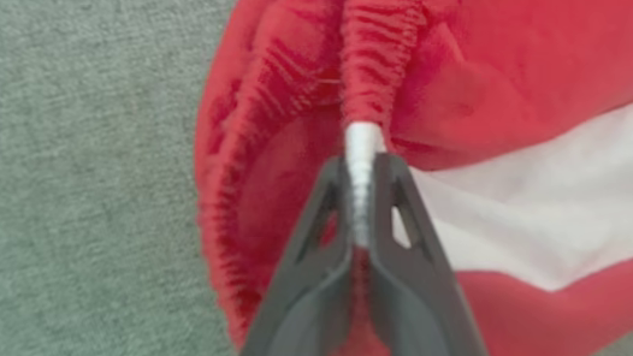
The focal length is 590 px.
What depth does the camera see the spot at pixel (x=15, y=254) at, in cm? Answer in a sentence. The distance between the lens and the spot at pixel (x=15, y=254) is 11.2cm.
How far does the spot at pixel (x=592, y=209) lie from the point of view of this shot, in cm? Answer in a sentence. Seen from the camera, the spot at pixel (x=592, y=209) lies at a depth of 13.5cm.
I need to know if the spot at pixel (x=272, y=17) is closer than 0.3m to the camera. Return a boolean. true
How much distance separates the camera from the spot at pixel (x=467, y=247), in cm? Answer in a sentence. The spot at pixel (x=467, y=247) appears at a camera distance of 12.8cm.
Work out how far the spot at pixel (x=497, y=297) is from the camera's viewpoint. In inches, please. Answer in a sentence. The camera sees the spot at pixel (x=497, y=297) at a depth of 5.0in.
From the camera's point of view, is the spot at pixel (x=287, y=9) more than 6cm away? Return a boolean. true
